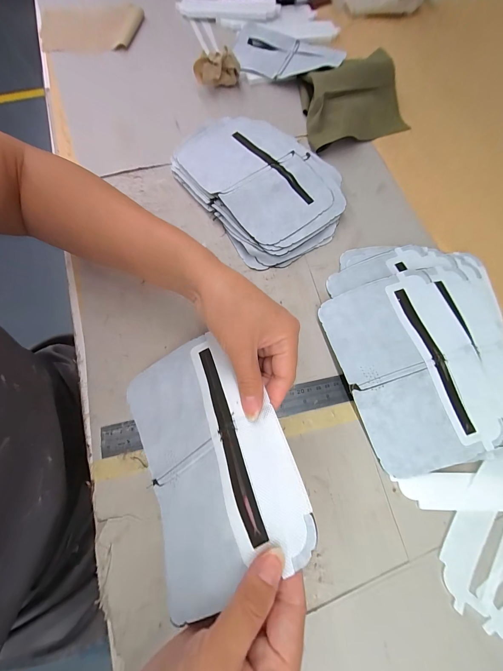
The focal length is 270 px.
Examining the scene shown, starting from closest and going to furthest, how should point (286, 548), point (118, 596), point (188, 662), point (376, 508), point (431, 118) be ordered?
point (188, 662)
point (286, 548)
point (118, 596)
point (376, 508)
point (431, 118)

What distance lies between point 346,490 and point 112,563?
0.21 meters

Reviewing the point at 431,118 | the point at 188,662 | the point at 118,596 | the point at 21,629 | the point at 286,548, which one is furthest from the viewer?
the point at 431,118

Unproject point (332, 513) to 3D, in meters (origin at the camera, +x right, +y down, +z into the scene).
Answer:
(0.076, 0.166, 0.254)

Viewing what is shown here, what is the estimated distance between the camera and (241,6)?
1.554 ft

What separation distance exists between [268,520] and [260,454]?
0.129 ft

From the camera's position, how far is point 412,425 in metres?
0.27

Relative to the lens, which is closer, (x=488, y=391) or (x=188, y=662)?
(x=188, y=662)

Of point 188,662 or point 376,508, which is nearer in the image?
point 188,662

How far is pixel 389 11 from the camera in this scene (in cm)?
50.8

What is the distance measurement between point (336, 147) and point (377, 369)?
33.4cm

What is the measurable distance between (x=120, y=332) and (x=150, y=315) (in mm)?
37

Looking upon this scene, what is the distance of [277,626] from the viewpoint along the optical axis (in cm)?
14.8

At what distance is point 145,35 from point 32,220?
511 mm

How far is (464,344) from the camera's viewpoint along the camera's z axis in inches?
11.01

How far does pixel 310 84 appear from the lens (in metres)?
0.44

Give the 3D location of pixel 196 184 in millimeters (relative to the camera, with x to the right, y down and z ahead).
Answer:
(-72, -199, 357)

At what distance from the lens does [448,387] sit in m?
0.27

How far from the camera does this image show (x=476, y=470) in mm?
266

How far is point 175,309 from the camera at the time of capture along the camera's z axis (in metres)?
0.31

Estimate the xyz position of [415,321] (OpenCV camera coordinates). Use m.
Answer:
(0.179, -0.015, 0.294)

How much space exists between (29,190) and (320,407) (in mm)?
338

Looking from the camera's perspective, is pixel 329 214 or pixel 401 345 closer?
pixel 401 345
